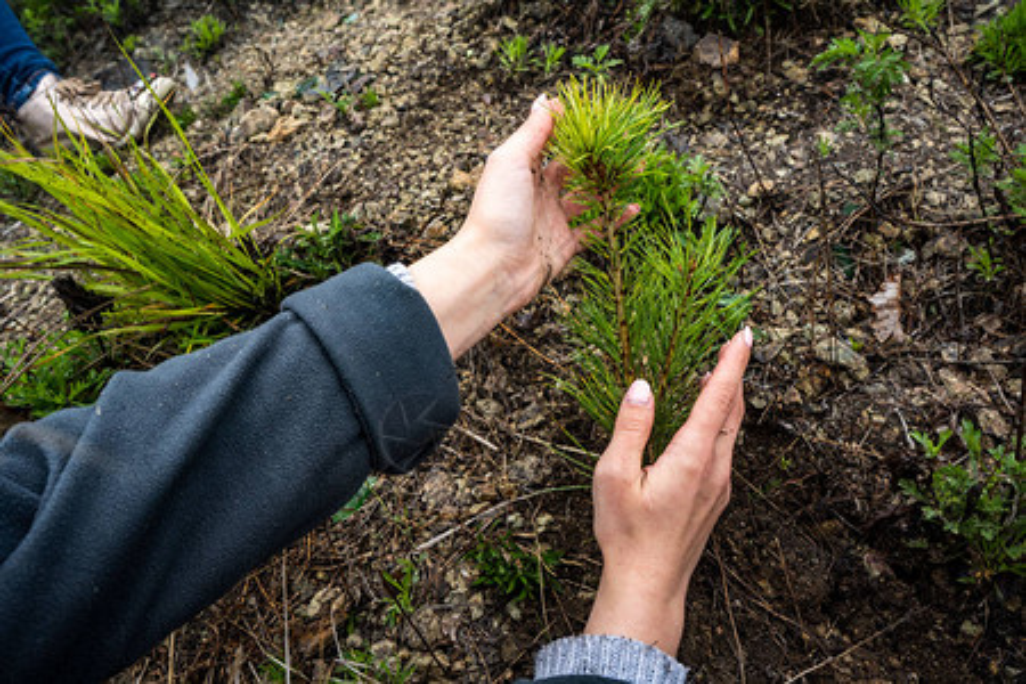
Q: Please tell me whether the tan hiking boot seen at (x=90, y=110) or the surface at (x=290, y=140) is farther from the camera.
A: tan hiking boot seen at (x=90, y=110)
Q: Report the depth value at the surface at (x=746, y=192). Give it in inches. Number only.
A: 19.8
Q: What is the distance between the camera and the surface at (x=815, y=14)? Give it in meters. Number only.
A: 0.537
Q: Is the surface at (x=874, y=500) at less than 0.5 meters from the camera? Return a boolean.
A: true
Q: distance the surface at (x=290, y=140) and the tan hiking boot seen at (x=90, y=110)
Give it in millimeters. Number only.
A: 290
